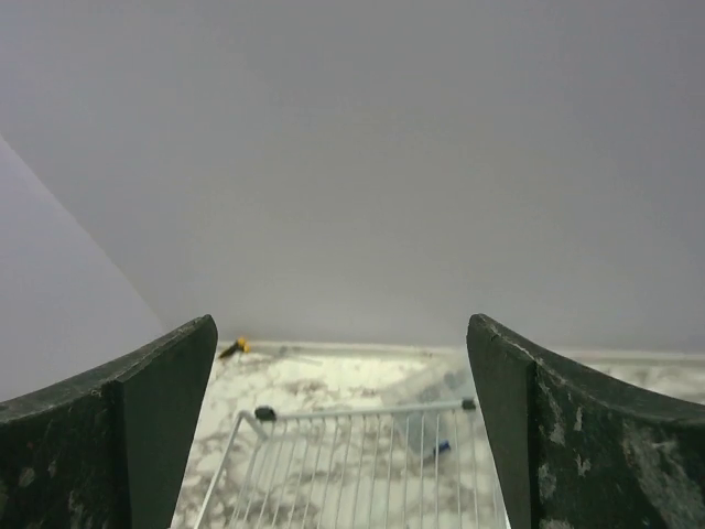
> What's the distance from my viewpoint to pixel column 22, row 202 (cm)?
80.9 centimeters.
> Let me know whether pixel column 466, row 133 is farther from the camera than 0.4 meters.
Yep.
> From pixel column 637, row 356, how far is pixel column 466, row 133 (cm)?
45.1 centimeters.
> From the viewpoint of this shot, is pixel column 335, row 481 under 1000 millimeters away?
Yep.
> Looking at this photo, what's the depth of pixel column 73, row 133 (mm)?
753 millimeters.
